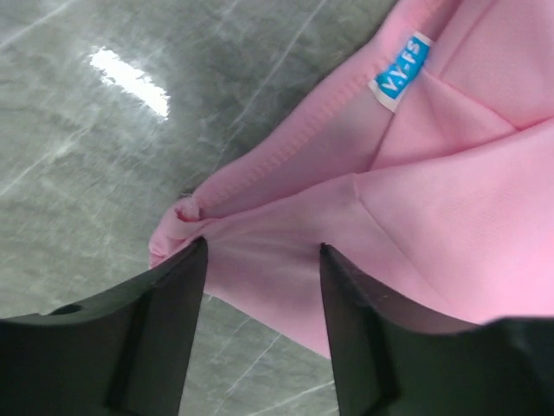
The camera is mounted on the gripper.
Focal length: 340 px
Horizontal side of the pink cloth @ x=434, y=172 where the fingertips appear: left
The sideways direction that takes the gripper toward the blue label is right.
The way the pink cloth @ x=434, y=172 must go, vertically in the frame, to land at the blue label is up.
